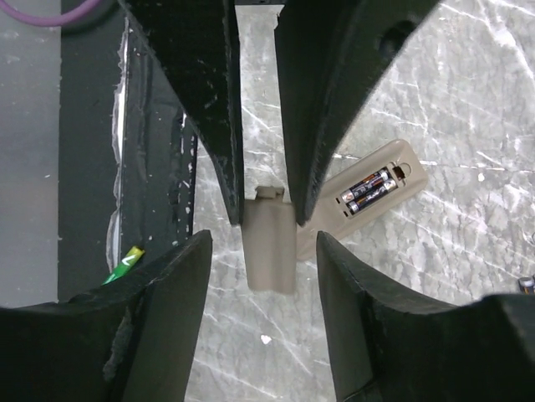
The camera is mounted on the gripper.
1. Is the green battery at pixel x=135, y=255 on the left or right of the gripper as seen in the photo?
left
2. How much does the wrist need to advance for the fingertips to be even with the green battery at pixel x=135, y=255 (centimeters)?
6.4cm
